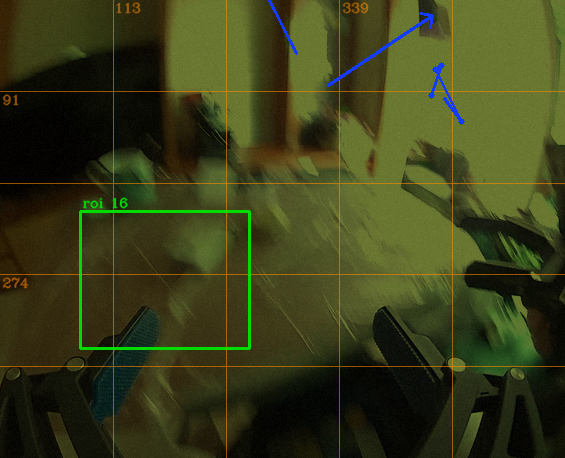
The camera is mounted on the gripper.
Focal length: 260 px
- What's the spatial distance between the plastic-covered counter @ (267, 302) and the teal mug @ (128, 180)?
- 314 millimetres
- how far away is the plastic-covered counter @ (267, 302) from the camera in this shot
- 256 millimetres
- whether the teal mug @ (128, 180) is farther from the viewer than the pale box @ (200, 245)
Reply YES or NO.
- YES
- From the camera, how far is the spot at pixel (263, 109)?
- 1843 millimetres
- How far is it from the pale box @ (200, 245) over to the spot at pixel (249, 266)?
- 66 millimetres
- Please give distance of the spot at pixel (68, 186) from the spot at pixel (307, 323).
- 1641 millimetres
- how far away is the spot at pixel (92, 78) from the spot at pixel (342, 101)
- 1746 millimetres
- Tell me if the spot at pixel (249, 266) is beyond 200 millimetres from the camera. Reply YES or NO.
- YES
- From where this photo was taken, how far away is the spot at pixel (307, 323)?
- 237 millimetres
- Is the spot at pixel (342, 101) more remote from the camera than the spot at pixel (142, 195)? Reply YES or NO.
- YES
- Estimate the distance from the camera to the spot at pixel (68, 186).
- 1158 millimetres
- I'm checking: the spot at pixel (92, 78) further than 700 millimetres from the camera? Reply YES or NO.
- YES
